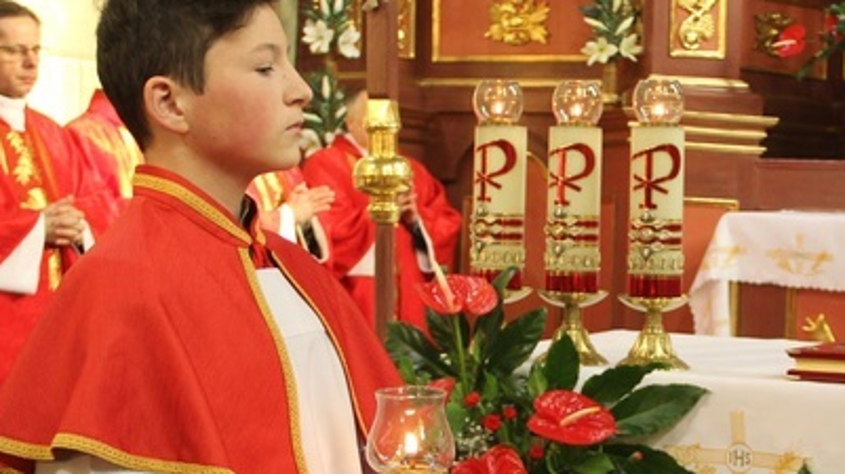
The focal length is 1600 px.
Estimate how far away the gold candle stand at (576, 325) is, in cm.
310.9
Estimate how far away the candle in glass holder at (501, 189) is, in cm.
306.2
